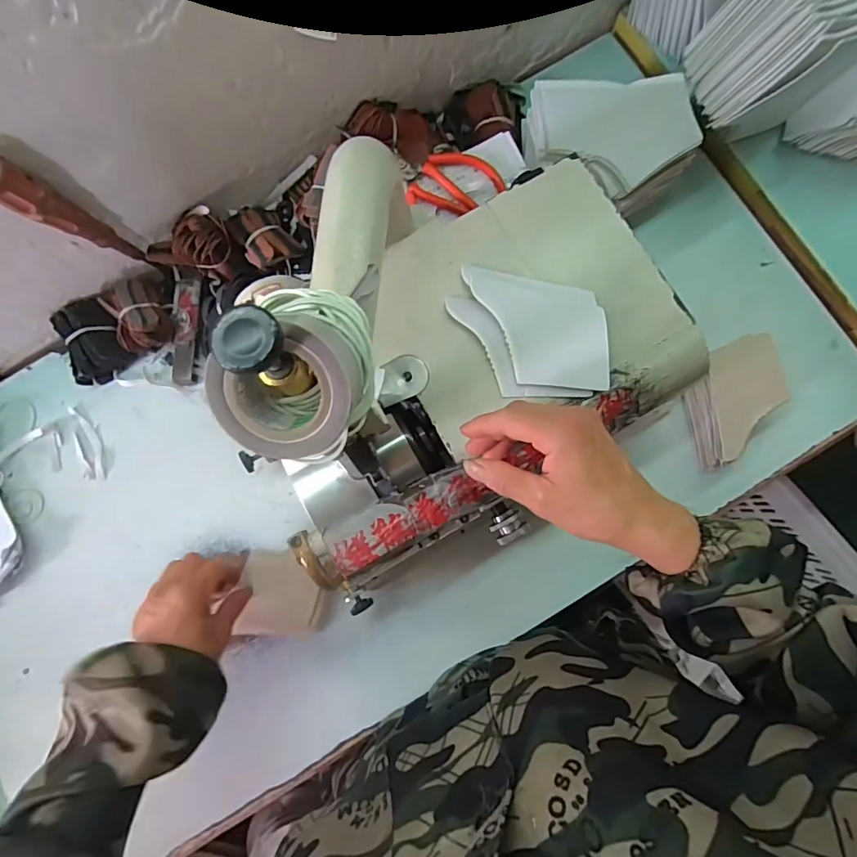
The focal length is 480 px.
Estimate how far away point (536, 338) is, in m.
0.377
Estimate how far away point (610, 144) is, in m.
0.474
